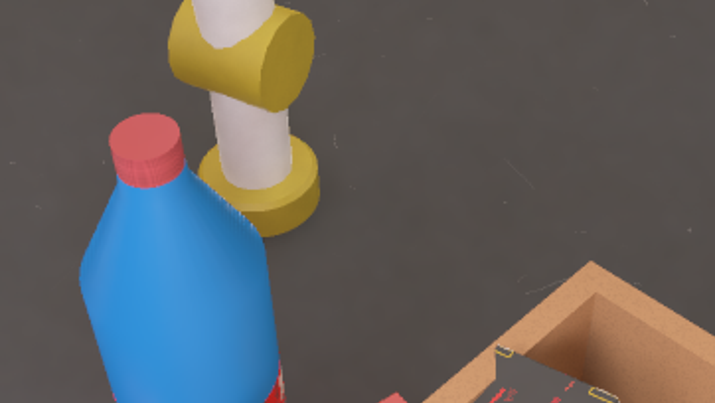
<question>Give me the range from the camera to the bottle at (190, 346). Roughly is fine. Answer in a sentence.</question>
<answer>The camera depth at the bottle at (190, 346) is 530 millimetres.</answer>
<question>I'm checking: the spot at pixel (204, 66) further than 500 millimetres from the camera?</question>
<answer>Yes</answer>
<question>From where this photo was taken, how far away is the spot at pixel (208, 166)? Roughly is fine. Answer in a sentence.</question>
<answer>The distance from the camera to the spot at pixel (208, 166) is 898 millimetres.</answer>
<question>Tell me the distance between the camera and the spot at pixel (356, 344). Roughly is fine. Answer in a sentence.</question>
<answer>Seen from the camera, the spot at pixel (356, 344) lies at a depth of 814 millimetres.</answer>
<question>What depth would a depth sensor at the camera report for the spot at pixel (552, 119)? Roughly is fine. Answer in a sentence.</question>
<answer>Seen from the camera, the spot at pixel (552, 119) lies at a depth of 975 millimetres.</answer>
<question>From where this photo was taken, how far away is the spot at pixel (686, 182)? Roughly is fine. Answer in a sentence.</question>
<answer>In this image, the depth of the spot at pixel (686, 182) is roughly 916 millimetres.</answer>
